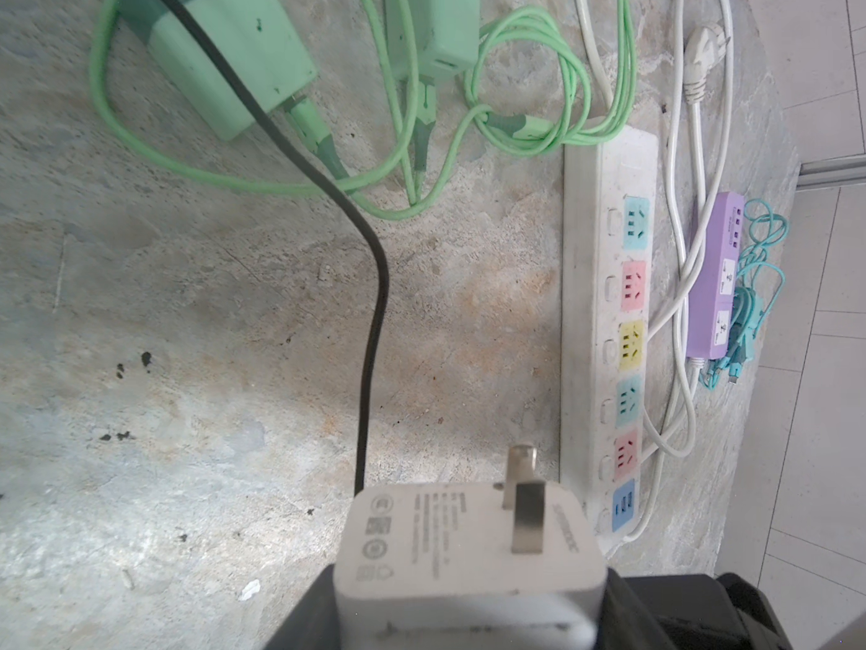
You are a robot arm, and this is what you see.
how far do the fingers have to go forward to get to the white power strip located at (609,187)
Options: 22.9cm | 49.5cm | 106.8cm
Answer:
22.9cm
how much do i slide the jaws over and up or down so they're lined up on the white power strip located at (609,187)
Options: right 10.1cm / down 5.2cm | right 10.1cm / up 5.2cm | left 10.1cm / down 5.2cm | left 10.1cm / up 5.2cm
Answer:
right 10.1cm / up 5.2cm
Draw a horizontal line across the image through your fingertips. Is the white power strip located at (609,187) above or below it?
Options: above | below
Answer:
above
